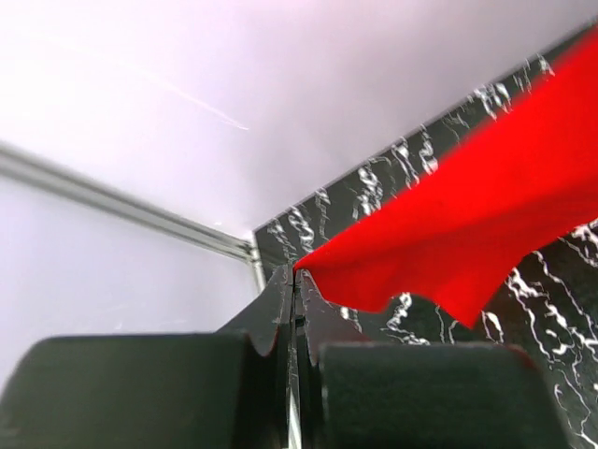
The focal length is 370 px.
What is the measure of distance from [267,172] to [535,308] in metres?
0.447

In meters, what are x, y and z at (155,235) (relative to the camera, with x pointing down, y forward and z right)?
(0.013, 0.625, -0.249)

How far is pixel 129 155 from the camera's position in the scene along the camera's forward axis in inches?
20.20

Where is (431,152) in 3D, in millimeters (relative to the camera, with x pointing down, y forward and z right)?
(-127, 616, 222)

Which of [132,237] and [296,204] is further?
[296,204]

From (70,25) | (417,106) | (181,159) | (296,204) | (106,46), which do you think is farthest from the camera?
(296,204)

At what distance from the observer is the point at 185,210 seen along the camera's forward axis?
2.164 ft

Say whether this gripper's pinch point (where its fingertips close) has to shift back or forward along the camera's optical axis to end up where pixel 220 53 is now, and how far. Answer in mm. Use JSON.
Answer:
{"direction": "forward", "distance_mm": 274}

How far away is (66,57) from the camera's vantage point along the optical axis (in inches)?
14.83

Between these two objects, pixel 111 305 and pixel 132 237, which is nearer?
pixel 111 305

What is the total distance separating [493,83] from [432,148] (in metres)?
0.139

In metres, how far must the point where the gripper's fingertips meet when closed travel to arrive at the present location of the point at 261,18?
0.360

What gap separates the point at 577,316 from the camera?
0.444 metres

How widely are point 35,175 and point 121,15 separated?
0.246 metres

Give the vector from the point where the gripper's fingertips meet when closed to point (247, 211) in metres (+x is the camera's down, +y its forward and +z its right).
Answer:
(-0.051, 0.572, -0.103)

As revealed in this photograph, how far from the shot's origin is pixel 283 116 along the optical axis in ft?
1.757

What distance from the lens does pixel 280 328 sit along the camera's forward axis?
0.084m

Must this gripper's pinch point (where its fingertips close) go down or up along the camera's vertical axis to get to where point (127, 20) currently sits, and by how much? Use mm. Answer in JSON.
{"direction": "up", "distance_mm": 229}

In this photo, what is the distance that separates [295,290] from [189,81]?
405mm

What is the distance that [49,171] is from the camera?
0.483 meters

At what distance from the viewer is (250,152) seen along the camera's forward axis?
0.580 m

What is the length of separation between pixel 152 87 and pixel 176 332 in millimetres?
354

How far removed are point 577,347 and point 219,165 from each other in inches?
21.54

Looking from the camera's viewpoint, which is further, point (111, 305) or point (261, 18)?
point (111, 305)

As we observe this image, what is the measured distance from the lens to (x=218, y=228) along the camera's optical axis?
0.740 meters

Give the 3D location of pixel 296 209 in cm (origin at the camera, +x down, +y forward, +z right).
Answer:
(-3.8, 74.2, -0.8)

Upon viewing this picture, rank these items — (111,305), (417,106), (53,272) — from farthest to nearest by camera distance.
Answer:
(417,106) > (111,305) > (53,272)
